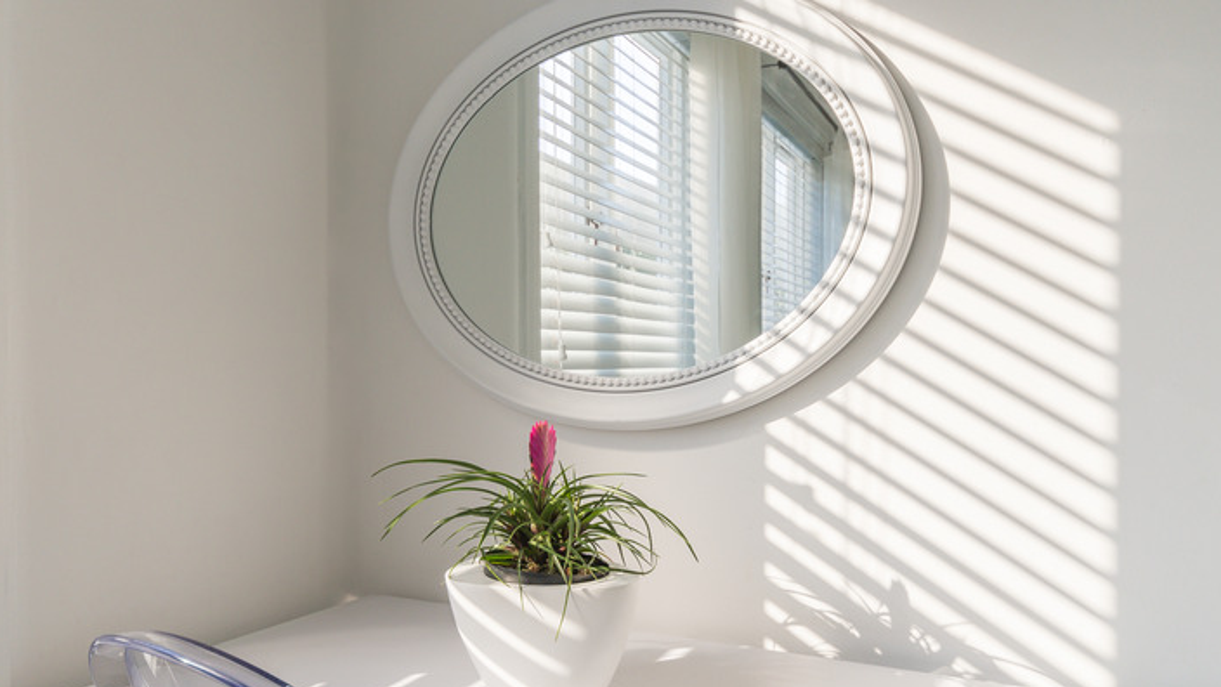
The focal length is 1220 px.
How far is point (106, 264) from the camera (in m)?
1.160
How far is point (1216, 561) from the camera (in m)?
1.036
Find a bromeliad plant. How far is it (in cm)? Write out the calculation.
Location: (540, 519)
Endpoints: (377, 474), (692, 550)
Size in the image = √((692 − 377)² + (550 − 474)²) = 324 px
True size ≈ 28.1 cm
Distance = focal length × true size / size in the image = 1220 × 28.1 / 324 = 105.8 cm
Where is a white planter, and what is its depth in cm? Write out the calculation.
Location: (536, 644)
Endpoints: (457, 623), (620, 654)
Size in the image = √((620 − 457)² + (654 − 623)²) = 166 px
True size ≈ 13.8 cm
Distance = focal length × true size / size in the image = 1220 × 13.8 / 166 = 101.4 cm
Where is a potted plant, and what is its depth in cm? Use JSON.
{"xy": [540, 575], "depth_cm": 102.2}
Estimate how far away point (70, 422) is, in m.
1.124
